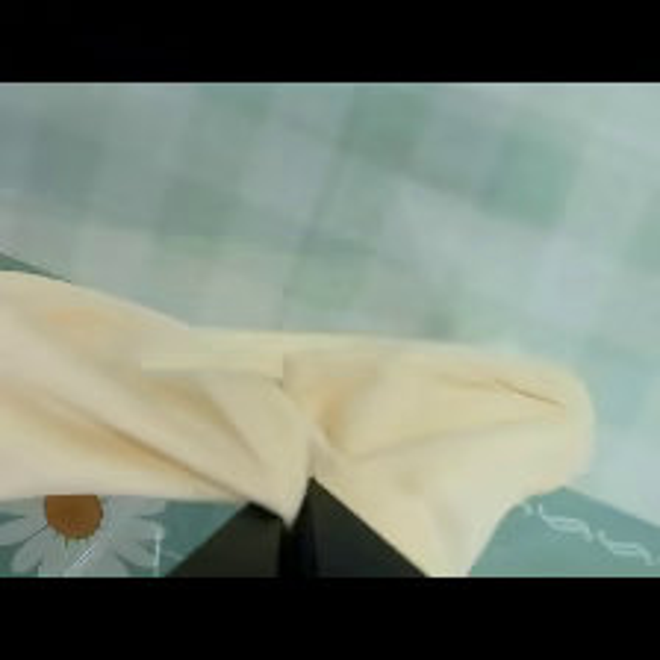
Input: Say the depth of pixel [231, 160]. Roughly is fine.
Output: 37cm
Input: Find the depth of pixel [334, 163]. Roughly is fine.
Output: 36cm
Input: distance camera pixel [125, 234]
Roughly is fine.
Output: 38cm
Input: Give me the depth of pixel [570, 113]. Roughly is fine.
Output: 34cm
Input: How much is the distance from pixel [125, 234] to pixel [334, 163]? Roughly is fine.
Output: 12cm
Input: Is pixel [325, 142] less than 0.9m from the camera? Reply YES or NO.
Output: YES
